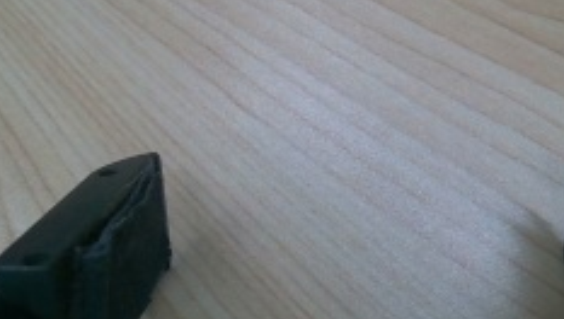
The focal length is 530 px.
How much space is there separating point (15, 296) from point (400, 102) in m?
0.089

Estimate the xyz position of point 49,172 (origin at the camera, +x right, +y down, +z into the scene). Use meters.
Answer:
(-0.051, 0.003, 0.121)

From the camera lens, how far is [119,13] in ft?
0.460

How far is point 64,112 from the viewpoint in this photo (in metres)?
0.128

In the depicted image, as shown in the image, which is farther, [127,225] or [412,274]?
[412,274]

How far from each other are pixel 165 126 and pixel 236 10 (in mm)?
37

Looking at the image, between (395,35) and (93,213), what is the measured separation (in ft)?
0.294

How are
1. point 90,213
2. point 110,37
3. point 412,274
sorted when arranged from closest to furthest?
point 90,213, point 412,274, point 110,37

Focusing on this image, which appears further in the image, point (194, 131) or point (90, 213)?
point (194, 131)

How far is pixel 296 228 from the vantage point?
4.40 inches

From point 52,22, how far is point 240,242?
7.9 cm

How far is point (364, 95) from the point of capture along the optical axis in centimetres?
12.5

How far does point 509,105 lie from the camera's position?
12.1 centimetres

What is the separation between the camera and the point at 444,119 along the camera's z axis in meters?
0.120

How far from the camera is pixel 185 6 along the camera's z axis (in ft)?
0.460

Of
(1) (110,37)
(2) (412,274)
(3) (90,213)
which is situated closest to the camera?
(3) (90,213)

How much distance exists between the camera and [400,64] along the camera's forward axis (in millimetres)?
128

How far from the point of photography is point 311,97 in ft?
0.412

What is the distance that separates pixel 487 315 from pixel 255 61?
0.257 feet

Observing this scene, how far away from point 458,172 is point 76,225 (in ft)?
0.262

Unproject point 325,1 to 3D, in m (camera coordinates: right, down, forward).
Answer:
(0.012, -0.042, 0.138)

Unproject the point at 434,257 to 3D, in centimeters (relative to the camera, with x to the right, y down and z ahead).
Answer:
(3.2, 2.0, 10.7)
